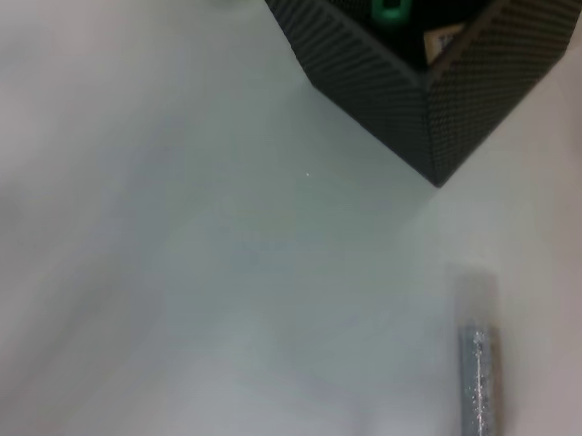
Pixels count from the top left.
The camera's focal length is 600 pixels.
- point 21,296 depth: 26.6 cm
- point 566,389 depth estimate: 20.4 cm
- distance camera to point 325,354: 22.8 cm
